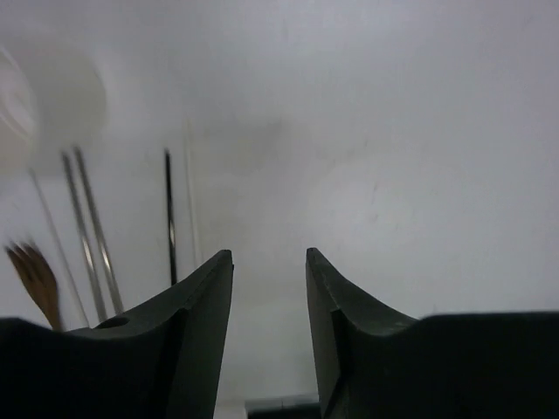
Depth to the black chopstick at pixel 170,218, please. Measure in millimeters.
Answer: Maybe 260mm.
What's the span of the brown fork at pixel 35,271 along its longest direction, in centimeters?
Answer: Roughly 7.2cm.
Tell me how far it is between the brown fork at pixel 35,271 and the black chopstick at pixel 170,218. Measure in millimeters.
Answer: Best guess: 115mm.
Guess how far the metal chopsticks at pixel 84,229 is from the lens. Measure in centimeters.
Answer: Roughly 25.8cm from the viewpoint.
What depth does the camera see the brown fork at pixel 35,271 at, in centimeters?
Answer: Around 26.4cm.
